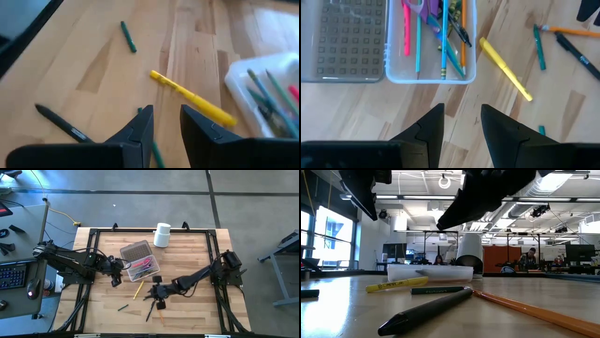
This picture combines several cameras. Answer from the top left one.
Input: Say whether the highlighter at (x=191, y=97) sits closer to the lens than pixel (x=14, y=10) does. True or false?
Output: true
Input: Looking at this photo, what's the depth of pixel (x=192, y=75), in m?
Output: 0.25 m
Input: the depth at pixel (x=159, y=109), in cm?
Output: 21 cm
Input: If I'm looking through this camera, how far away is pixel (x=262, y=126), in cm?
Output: 20 cm
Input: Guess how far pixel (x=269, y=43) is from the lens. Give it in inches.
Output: 12 in
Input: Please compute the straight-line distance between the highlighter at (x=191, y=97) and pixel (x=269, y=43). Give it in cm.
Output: 23 cm
